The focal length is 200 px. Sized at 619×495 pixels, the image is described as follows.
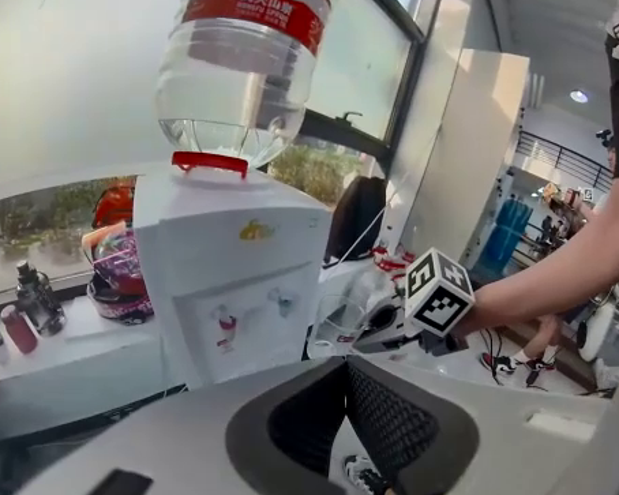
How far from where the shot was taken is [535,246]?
7.551 ft

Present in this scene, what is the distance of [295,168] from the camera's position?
1.115 meters

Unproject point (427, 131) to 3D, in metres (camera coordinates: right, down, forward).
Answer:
(0.728, -0.756, 1.075)

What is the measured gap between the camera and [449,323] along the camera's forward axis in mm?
207

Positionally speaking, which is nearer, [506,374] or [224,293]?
[224,293]

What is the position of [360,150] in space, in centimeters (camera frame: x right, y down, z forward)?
(30.8, -61.8, 120.2)

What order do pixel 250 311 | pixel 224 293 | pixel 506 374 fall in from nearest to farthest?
pixel 224 293 < pixel 250 311 < pixel 506 374

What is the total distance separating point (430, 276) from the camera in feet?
0.699

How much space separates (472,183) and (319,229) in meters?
1.108

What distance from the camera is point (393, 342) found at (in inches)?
10.15

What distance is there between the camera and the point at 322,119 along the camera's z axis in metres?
0.913

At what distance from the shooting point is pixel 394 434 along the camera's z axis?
57 mm

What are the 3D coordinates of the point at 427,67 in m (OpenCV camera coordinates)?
(0.733, -1.227, 0.968)

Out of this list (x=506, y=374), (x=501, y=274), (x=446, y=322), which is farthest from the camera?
(x=501, y=274)

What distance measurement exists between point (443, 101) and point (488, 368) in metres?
1.811

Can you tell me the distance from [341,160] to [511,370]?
179.8 centimetres

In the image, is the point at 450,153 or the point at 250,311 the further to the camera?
the point at 450,153

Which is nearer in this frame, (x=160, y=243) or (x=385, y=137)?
(x=160, y=243)

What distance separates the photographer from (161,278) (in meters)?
0.224

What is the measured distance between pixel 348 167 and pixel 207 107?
124.3 cm

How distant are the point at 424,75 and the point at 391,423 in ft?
5.571

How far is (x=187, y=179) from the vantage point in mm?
288

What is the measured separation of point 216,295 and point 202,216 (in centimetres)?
14.9
